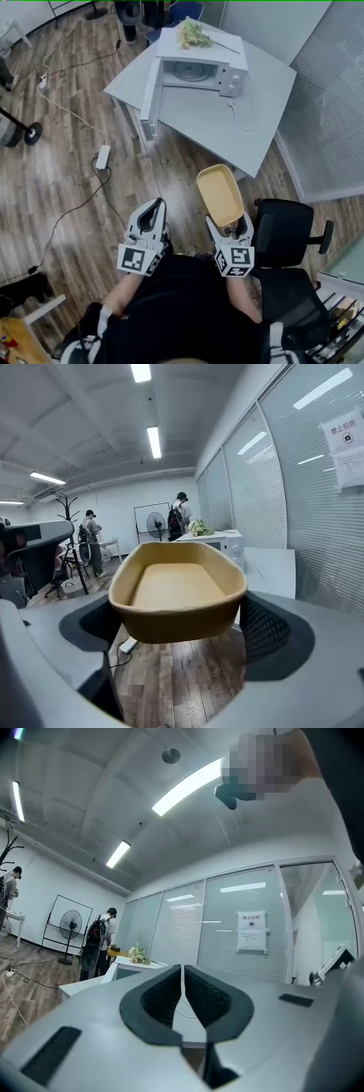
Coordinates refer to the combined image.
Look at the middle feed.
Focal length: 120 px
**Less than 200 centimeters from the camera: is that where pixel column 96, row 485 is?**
No.

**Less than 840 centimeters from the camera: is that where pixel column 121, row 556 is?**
Yes.

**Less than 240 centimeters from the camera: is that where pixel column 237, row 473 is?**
Yes.

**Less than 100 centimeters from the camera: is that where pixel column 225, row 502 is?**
No.

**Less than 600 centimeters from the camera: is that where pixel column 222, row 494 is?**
Yes.

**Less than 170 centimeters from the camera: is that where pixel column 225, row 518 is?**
No.

